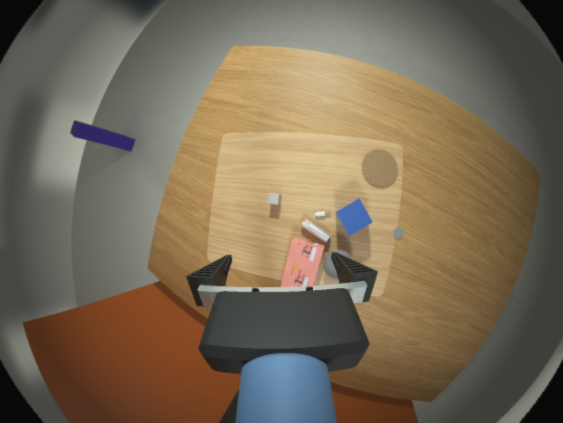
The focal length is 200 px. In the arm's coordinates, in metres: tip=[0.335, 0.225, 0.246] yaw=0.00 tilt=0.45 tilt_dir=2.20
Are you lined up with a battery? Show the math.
Battery: pixel (315, 230)
Going straight down, the gripper lands at: (314, 230)
Gap right in the image ~ 0.001 m
Gap up in the image ~ 0.000 m
Image right, in the arm's axes = (cos(yaw), sin(yaw)) = (cos(0.00), sin(0.00)) = (1.000, 0.000)
Image up, in the arm's axes = (-sin(yaw), cos(yaw)) = (0.000, 1.000)
Move = gap right * image right + gap up * image up = 0.001 * (1.000, 0.000) + 0.000 * (0.000, 1.000) = (0.001, 0.000) m
Goal = tip + move = (0.335, 0.225) + (0.001, 0.000) = (0.336, 0.225) m
Length of the move = sqrt(0.001**2 + 0.000**2) = 0.001 m
Lined up (within 0.02 m)? 0.001 < 0.02, so yes
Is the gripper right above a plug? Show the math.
Plug: pixel (321, 213)
Going straight down, the gripper lands at: (314, 230)
Gap right in the image ~ 0.015 m
Gap up in the image ~ 0.037 m
Image right, in the arm's axes = (cos(yaw), sin(yaw)) = (cos(0.00), sin(0.00)) = (1.000, 0.000)
Image up, in the arm's axes = (-sin(yaw), cos(yaw)) = (0.000, 1.000)
Move = gap right * image right + gap up * image up = 0.015 * (1.000, 0.000) + 0.037 * (0.000, 1.000) = (0.015, 0.037) m
Goal = tip + move = (0.335, 0.225) + (0.015, 0.037) = (0.350, 0.262) m
Length of the move = sqrt(0.015**2 + 0.037**2) = 0.040 m
Lined up (within 0.02 m)? 0.040 >= 0.02, so no
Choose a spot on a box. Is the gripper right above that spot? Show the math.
Box: pixel (302, 263)
Going straight down, the gripper lands at: (314, 230)
Gap right in the image ~ -0.026 m
Gap up in the image ~ -0.074 m
Image right, in the arm's axes = (cos(yaw), sin(yaw)) = (cos(0.00), sin(0.00)) = (1.000, 0.000)
Image up, in the arm's axes = (-sin(yaw), cos(yaw)) = (0.000, 1.000)
Move = gap right * image right + gap up * image up = -0.026 * (1.000, 0.000) + (-0.074) * (0.000, 1.000) = (-0.026, -0.074) m
Goal = tip + move = (0.335, 0.225) + (-0.026, -0.074) = (0.309, 0.151) m
Length of the move = sqrt((-0.026)**2 + (-0.074)**2) = 0.078 m
Lined up (within 0.02 m)? 0.078 >= 0.02, so no
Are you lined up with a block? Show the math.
Block: pixel (354, 217)
Going straight down, the gripper lands at: (314, 230)
Gap right in the image ~ 0.085 m
Gap up in the image ~ 0.028 m
Image right, in the arm's axes = (cos(yaw), sin(yaw)) = (cos(0.00), sin(0.00)) = (1.000, 0.000)
Image up, in the arm's axes = (-sin(yaw), cos(yaw)) = (0.000, 1.000)
Move = gap right * image right + gap up * image up = 0.085 * (1.000, 0.000) + 0.028 * (0.000, 1.000) = (0.085, 0.028) m
Goal = tip + move = (0.335, 0.225) + (0.085, 0.028) = (0.420, 0.253) m
Length of the move = sqrt(0.085**2 + 0.028**2) = 0.089 m
Lined up (within 0.02 m)? 0.089 >= 0.02, so no
